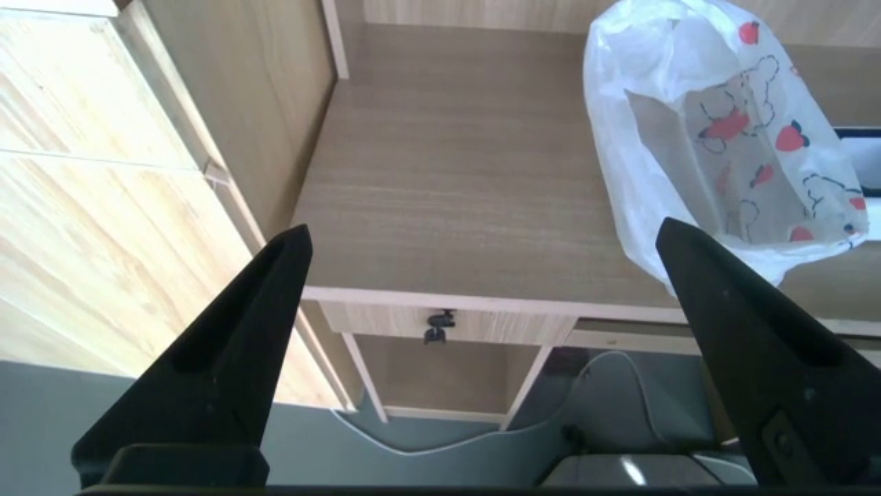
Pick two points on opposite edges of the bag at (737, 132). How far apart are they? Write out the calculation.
True size ≈ 20.9 cm
Edge pixels: (602, 166), (821, 112)
Size in pixels = √((821 − 602)² + (166 − 112)²) = 226 px
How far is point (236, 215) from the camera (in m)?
0.413
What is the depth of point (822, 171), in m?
0.393
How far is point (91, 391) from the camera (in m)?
1.125
